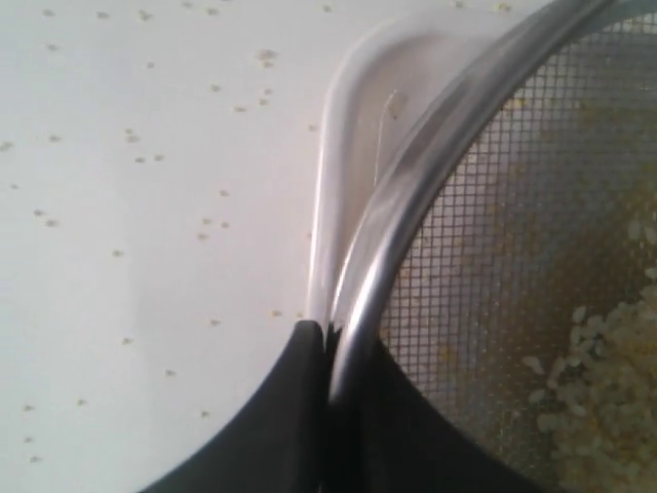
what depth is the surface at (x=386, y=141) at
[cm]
approximately 14.7 centimeters

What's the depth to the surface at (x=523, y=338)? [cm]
approximately 14.3 centimeters

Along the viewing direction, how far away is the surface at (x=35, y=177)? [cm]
approximately 14.1 centimeters

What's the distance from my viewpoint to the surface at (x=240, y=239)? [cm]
approximately 14.9 centimeters

